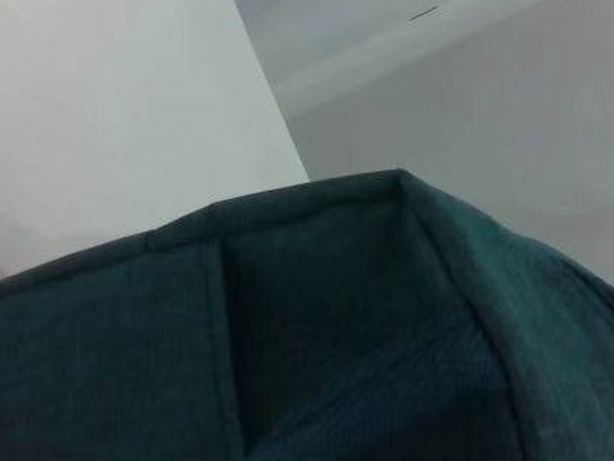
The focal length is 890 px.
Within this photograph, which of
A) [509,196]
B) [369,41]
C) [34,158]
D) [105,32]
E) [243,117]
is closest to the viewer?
[34,158]

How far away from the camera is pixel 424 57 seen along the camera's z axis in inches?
57.97

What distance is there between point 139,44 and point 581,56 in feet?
3.420

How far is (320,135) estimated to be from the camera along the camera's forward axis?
152.7 centimetres

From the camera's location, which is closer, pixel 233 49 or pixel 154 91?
pixel 154 91

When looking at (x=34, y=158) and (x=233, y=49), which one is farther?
(x=233, y=49)

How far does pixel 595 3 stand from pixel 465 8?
27.4 cm

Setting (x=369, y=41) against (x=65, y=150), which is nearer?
(x=65, y=150)

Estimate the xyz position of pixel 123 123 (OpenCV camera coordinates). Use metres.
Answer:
(-0.103, -0.060, 0.500)

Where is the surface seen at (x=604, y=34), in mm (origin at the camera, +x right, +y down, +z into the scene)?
(474, -313, 1421)

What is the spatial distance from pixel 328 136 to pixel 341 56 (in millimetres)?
273

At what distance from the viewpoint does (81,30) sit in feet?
1.614

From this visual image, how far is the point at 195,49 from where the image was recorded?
2.148 ft

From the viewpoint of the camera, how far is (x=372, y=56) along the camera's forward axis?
1.337 meters

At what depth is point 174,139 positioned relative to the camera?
1.841 ft

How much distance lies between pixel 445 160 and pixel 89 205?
1.124 m

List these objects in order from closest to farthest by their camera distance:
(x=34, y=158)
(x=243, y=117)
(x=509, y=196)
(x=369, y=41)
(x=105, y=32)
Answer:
1. (x=34, y=158)
2. (x=105, y=32)
3. (x=243, y=117)
4. (x=369, y=41)
5. (x=509, y=196)

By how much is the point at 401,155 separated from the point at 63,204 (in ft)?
3.729

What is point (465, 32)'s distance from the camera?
1426 millimetres

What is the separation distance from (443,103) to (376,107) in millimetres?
112

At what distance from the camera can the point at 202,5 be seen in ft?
2.318

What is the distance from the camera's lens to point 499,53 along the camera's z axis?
1451 mm

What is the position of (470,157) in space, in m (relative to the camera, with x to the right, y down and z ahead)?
(0.274, -0.123, 1.492)
